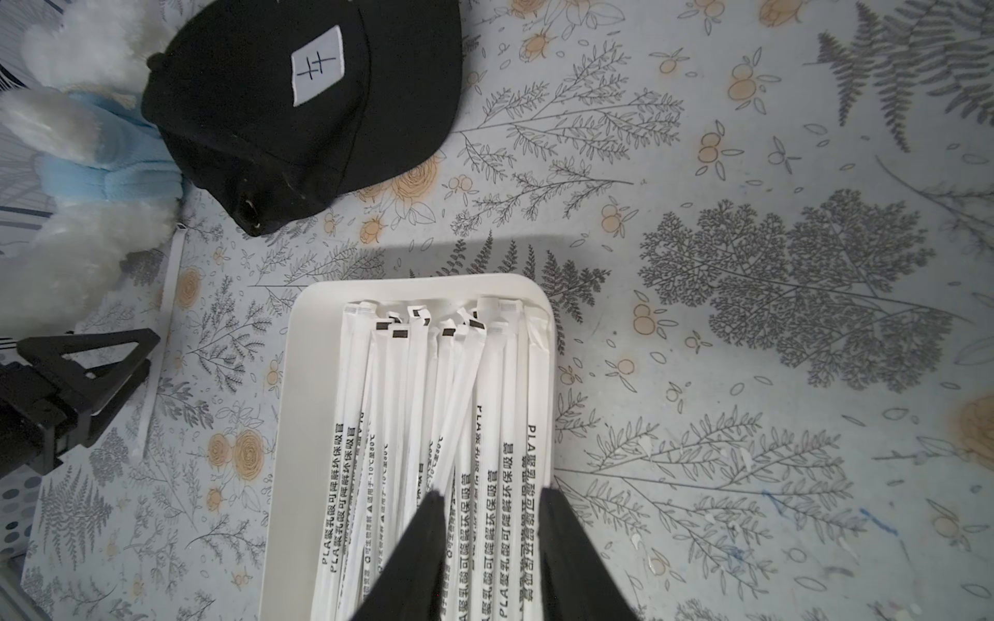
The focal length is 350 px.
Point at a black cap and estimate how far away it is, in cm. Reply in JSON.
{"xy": [302, 98], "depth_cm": 26.7}
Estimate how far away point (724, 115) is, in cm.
19.4
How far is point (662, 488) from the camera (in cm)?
18.4
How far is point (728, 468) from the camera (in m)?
0.175
